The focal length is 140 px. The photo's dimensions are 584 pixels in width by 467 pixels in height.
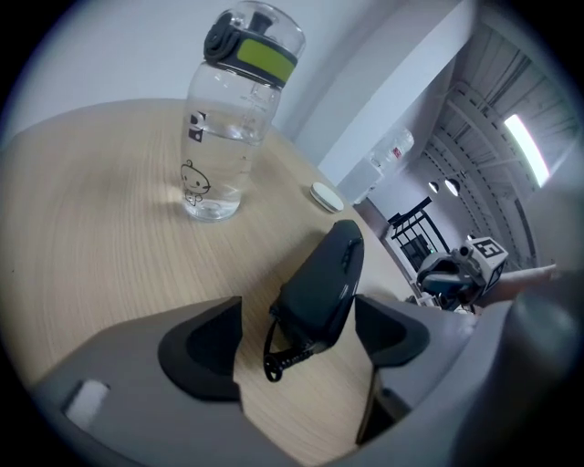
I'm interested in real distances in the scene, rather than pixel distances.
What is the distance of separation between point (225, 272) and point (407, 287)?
410mm

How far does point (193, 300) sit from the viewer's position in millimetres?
85

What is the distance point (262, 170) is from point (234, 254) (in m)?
0.18

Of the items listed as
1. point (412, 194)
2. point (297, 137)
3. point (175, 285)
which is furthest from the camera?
point (412, 194)

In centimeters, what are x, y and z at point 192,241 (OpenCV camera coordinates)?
(-9.0, 0.7, 10.7)

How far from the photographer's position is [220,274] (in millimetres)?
107

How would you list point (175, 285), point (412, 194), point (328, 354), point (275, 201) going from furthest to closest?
1. point (412, 194)
2. point (275, 201)
3. point (328, 354)
4. point (175, 285)

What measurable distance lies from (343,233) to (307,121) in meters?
0.85

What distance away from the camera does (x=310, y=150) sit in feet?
2.43

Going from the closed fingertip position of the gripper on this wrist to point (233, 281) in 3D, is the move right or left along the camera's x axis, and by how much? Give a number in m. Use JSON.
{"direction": "left", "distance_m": 0.059}

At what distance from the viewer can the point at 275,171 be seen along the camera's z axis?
0.26m

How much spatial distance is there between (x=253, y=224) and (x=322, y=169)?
2.611ft

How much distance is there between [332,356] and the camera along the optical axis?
0.11 m

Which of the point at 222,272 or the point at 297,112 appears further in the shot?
the point at 297,112

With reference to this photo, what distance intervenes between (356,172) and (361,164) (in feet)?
0.31

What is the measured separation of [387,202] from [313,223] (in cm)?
532.6

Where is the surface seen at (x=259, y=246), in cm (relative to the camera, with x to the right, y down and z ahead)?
(-3.6, 1.5, 14.6)

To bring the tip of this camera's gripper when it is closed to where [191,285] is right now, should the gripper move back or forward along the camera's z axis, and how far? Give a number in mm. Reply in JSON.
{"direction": "back", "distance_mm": 21}

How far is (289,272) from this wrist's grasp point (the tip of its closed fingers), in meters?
0.04

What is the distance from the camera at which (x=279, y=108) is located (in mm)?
527

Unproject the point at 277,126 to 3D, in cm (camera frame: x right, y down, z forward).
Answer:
(-7.9, -55.6, 61.4)

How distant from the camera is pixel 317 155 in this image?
72.9cm

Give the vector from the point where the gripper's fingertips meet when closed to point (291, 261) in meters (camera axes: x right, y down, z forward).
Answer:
(-0.010, -0.021, 0.047)

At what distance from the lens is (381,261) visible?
283 millimetres

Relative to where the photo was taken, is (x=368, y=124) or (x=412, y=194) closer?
(x=368, y=124)

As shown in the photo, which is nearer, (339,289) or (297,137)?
(339,289)

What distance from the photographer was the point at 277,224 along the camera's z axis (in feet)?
0.59
